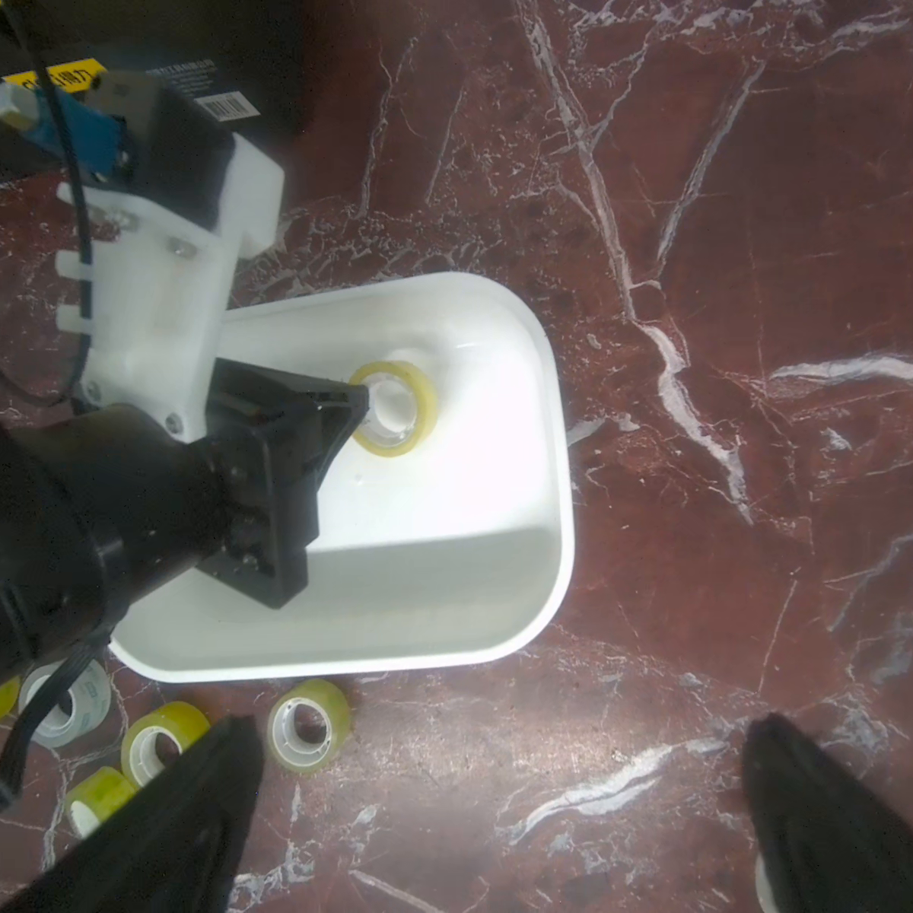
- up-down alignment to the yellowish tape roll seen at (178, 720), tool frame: 7.3 in down
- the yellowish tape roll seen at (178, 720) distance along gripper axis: 5.6 in
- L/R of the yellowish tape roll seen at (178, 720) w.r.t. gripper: left
